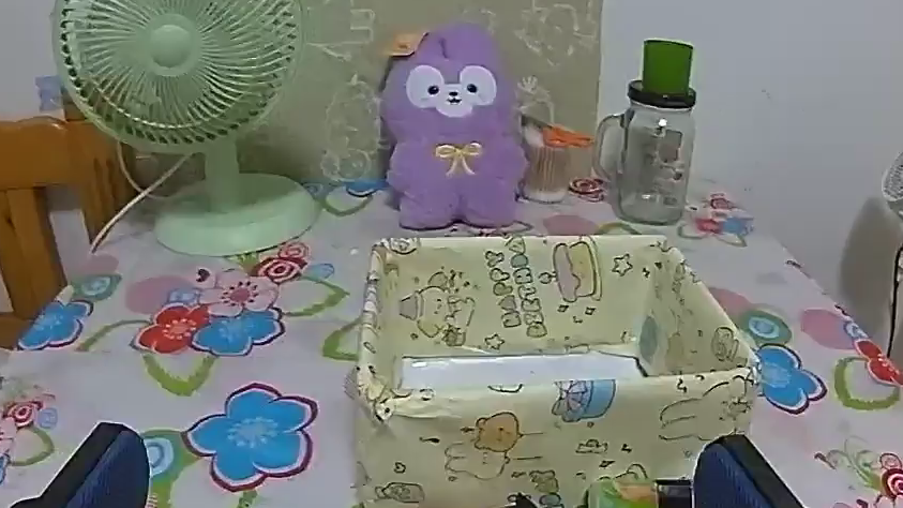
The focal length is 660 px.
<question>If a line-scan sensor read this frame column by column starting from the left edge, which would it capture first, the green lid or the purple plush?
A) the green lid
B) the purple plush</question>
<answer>B)</answer>
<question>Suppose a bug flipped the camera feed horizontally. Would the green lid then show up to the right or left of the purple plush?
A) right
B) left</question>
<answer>B)</answer>
